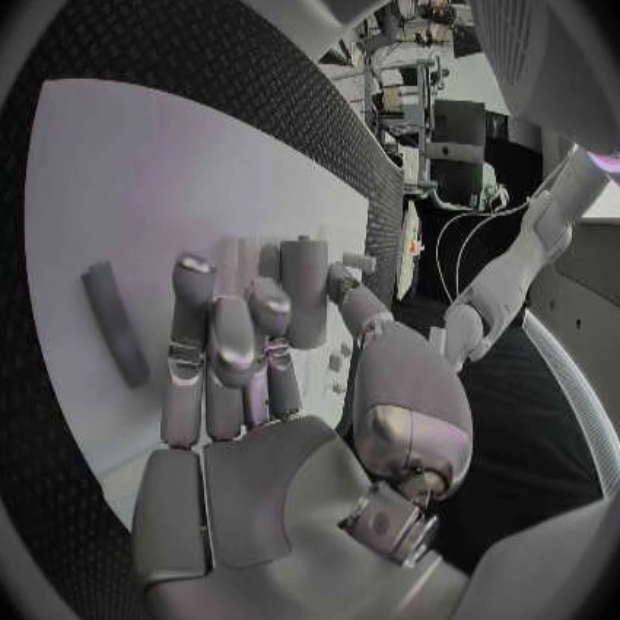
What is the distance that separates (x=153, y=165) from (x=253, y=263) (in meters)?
0.084

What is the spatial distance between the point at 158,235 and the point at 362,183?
0.961 ft

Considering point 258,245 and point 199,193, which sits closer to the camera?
point 199,193

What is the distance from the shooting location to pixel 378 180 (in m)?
0.348

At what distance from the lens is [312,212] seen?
18.6 centimetres

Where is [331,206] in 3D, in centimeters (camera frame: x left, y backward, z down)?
(-2.6, -21.4, -9.6)

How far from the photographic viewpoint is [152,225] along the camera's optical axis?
0.076 metres

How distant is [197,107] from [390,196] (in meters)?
0.469

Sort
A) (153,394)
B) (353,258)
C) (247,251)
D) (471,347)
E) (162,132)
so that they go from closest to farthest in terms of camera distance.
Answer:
(162,132) < (153,394) < (247,251) < (353,258) < (471,347)

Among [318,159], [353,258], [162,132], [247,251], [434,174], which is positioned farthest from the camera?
[434,174]

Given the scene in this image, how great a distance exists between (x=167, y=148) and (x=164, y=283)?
0.059 meters

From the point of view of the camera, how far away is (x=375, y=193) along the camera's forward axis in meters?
0.343

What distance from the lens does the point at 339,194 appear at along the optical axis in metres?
0.224

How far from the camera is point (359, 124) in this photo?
0.245m

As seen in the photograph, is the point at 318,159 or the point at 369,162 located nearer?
the point at 318,159

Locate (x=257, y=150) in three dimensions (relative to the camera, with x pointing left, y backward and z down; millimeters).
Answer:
(37, -119, -91)

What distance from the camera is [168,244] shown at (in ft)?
0.280

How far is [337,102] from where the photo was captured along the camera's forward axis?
189mm

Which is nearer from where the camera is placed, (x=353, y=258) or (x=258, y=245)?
(x=258, y=245)

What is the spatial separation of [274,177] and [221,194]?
0.164 ft

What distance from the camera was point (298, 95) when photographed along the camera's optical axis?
0.137 metres

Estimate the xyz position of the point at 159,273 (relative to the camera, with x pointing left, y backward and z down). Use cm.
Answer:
(8.0, -8.4, -1.5)

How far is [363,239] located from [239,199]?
0.812ft
